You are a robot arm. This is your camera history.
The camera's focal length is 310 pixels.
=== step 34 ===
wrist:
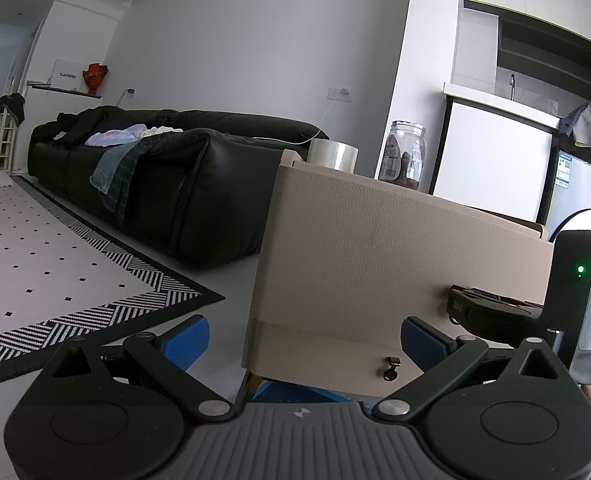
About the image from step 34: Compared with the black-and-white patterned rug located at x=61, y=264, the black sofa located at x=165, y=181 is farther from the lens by 221 mm.
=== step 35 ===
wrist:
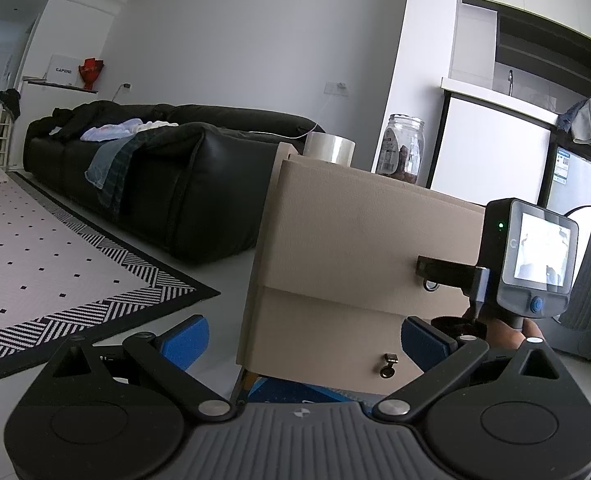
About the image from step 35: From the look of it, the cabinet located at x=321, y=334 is 415 mm from the camera.
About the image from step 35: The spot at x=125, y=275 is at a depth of 866 mm.
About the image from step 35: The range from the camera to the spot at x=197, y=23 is 2251 mm.
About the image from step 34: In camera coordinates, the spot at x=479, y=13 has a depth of 1166 mm.
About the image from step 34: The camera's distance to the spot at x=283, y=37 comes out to 1961 mm.
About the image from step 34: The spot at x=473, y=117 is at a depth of 1021 mm.
